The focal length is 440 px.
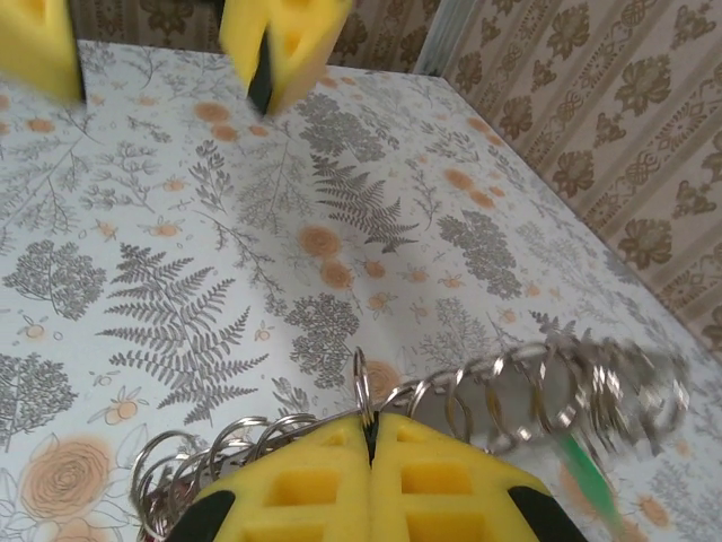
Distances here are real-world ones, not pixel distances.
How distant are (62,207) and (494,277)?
1.293 feet

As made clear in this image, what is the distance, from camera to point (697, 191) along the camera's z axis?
0.508 m

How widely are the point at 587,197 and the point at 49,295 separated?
63.6 centimetres

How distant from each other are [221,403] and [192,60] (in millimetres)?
466

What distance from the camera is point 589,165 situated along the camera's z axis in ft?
2.019

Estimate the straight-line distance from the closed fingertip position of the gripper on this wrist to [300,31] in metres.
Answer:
0.102

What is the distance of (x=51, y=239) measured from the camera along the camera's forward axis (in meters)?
0.323

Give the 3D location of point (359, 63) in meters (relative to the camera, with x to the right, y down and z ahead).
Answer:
(-0.009, -0.370, 0.785)

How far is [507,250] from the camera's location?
1.617 ft

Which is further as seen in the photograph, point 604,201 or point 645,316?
point 604,201

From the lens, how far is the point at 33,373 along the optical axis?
260 millimetres

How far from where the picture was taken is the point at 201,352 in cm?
30.2

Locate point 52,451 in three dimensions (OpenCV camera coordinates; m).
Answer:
(-0.170, 0.098, 0.238)

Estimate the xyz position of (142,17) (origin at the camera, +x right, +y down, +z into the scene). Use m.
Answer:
(-0.300, -0.342, 0.589)

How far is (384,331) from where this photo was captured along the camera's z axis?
1.190 feet

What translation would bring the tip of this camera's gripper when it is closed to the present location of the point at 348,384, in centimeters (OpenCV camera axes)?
(-1.3, 4.7, 22.7)

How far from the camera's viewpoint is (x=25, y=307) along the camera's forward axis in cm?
28.4

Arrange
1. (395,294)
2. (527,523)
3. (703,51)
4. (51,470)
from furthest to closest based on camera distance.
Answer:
1. (703,51)
2. (395,294)
3. (51,470)
4. (527,523)

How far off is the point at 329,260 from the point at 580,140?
443 mm

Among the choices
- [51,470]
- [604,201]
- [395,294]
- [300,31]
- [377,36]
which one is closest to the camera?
[300,31]

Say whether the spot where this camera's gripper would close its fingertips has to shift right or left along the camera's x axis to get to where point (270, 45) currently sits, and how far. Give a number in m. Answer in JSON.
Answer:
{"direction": "left", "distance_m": 0.025}

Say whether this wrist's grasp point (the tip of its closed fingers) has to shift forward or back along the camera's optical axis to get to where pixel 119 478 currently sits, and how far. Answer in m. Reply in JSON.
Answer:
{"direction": "forward", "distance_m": 0.146}

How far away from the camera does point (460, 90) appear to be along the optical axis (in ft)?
2.647

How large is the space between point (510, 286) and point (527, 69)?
415mm

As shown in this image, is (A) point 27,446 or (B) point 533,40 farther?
(B) point 533,40

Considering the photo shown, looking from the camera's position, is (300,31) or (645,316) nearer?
(300,31)

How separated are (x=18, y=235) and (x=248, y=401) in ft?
0.691
